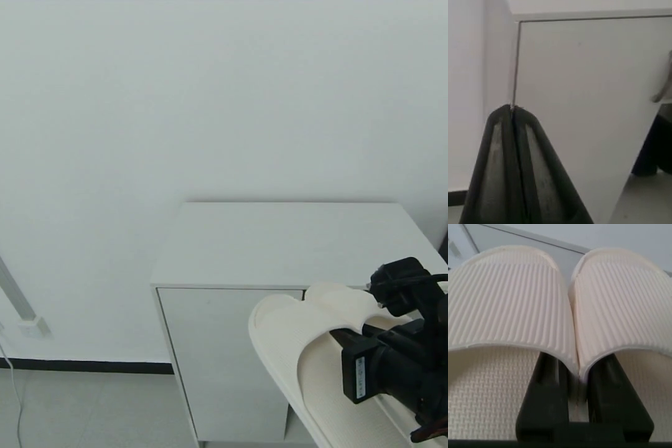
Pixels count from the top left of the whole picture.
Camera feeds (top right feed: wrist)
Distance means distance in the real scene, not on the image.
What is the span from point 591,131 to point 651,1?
0.783 ft

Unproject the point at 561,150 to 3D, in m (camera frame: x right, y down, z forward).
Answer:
(0.000, 0.075, 0.662)

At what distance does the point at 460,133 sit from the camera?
3.264 feet

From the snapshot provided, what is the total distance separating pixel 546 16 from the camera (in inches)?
18.48

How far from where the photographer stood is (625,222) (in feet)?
3.69

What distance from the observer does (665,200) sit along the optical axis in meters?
1.21

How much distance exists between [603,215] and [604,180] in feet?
0.50

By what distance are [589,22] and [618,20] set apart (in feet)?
0.14

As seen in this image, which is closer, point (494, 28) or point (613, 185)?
point (494, 28)

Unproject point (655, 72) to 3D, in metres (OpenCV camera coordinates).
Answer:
(0.153, -0.065, 0.611)

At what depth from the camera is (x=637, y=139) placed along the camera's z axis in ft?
2.36

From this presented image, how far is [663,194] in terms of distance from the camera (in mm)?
1217

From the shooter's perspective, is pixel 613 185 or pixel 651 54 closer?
pixel 651 54

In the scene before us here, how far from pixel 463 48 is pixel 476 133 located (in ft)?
0.92

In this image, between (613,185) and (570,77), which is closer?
(570,77)

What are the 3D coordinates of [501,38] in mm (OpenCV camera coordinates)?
(-98, -122, 562)

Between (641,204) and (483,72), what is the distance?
2.266ft

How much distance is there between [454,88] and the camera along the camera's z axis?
0.89 meters

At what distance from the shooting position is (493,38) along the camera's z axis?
66.4 centimetres

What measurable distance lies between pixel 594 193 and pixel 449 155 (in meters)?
0.49

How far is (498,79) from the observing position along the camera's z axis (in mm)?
627
